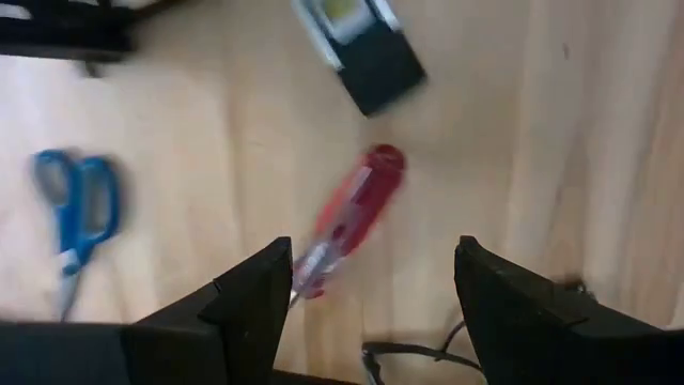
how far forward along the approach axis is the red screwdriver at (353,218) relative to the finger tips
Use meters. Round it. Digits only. 0.09
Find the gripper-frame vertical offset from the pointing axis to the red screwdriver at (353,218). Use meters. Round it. down by 0.03
